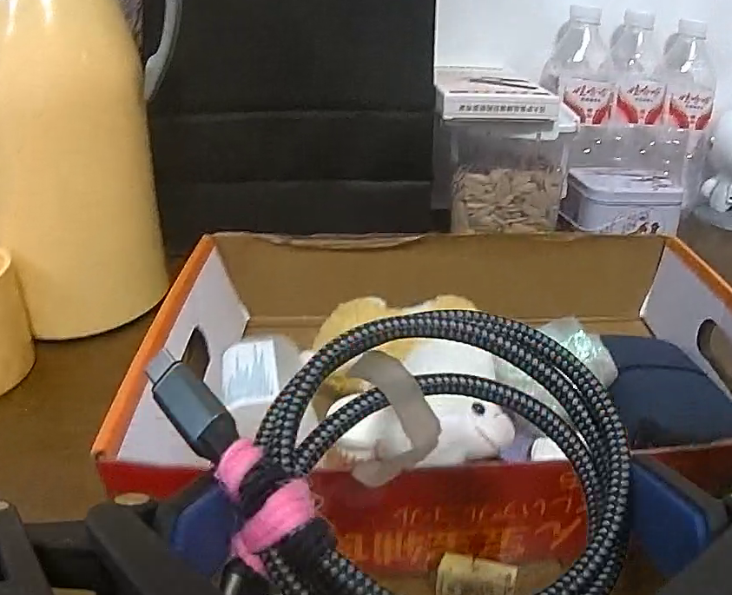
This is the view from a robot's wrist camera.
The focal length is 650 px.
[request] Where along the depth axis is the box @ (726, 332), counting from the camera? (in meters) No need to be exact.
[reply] approximately 0.35 m
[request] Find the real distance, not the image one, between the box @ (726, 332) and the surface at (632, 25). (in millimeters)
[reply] approximately 392 mm
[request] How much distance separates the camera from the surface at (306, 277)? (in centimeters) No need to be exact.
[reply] approximately 45 cm
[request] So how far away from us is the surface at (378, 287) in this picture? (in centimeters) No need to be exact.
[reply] approximately 45 cm
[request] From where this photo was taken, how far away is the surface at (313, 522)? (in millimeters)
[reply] approximately 120 mm
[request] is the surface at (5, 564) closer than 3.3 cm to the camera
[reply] no
